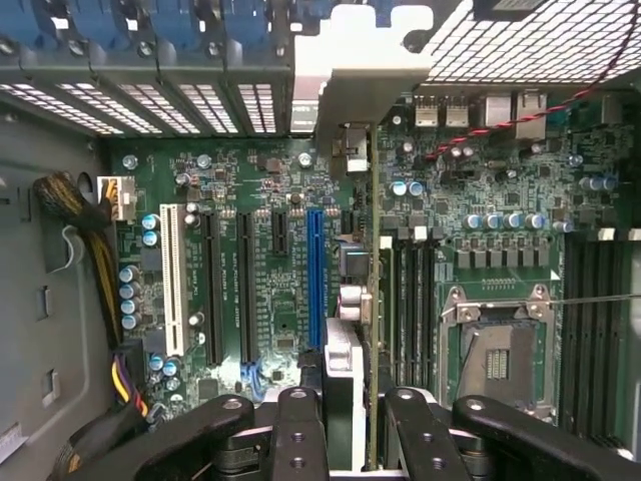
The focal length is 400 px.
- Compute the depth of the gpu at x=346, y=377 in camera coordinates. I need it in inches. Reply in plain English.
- 4.7 inches or so.
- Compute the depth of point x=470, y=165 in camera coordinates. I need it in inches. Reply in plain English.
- 9.4 inches or so.
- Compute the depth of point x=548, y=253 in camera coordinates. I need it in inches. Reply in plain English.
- 9.5 inches or so.
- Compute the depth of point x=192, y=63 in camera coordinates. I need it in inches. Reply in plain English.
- 4.8 inches or so.
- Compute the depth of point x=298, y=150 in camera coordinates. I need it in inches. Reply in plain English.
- 9.1 inches or so.
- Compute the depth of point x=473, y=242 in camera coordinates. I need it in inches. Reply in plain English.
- 9.6 inches or so.
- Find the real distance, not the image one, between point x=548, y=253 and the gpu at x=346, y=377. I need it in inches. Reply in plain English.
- About 7.3 inches.
